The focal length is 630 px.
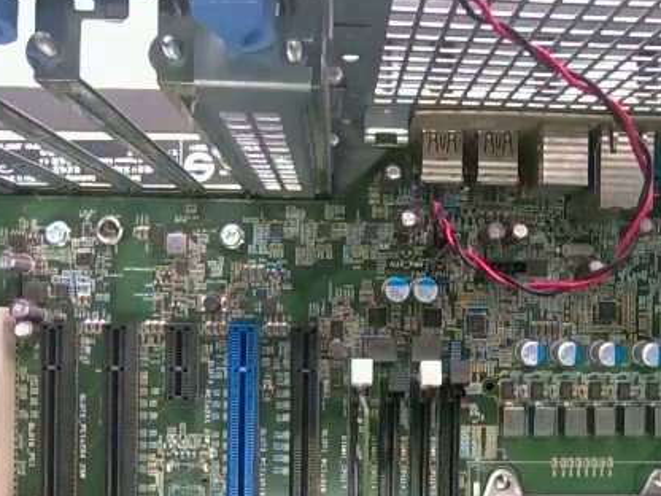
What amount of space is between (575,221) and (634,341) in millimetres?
47

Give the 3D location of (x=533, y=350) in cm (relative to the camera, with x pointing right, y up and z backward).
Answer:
(6.7, -3.4, -20.3)

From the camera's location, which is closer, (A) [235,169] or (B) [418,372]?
(A) [235,169]

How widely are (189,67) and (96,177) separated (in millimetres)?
101

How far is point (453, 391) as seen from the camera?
0.195 metres

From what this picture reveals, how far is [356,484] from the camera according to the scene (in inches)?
8.13

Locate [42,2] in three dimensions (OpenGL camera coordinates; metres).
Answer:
(-0.047, 0.040, -0.108)

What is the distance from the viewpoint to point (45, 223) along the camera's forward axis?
0.715 ft

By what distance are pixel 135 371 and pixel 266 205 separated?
0.071m

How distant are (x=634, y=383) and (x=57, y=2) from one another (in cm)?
20.2

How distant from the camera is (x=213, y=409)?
21.1 centimetres

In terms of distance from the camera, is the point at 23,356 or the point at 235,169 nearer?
the point at 235,169

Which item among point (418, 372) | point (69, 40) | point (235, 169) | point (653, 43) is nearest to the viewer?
point (69, 40)

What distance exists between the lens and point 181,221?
21.7 cm

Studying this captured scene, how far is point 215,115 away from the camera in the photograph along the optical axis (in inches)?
4.87

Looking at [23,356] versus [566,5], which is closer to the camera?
[566,5]

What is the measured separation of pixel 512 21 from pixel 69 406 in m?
0.179

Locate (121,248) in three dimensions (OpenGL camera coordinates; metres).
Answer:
(-0.071, -0.001, -0.217)

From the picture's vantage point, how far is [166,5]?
10.8 centimetres

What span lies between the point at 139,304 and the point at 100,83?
0.375ft

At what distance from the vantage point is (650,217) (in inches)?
8.52

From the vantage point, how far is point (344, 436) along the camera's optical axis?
0.209m

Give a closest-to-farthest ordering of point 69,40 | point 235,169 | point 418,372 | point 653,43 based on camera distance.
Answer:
1. point 69,40
2. point 653,43
3. point 235,169
4. point 418,372
